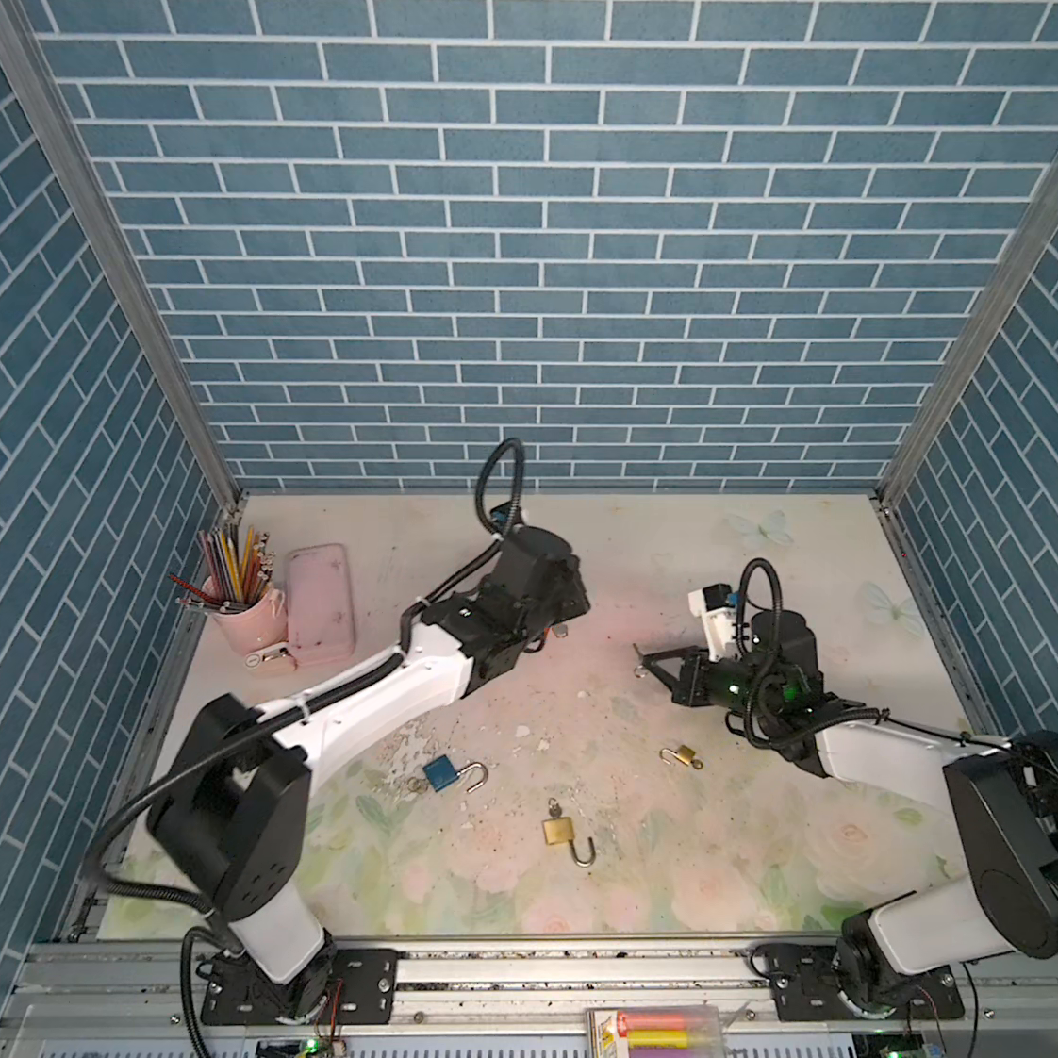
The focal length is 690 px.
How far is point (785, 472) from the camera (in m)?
1.24
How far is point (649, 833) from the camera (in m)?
0.86
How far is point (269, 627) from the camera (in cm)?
98.1
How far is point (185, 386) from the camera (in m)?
1.08
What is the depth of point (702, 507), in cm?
123.7
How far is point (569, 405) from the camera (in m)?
1.12
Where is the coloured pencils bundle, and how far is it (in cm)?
(237, 570), 97.1 cm
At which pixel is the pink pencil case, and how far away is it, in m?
(317, 575), 1.100 m
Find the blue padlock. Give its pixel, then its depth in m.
(440, 773), 0.894 m
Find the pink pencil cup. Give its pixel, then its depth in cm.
(261, 625), 98.5 cm
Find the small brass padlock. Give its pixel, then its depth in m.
(683, 753), 0.926 m
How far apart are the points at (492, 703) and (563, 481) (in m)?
0.46
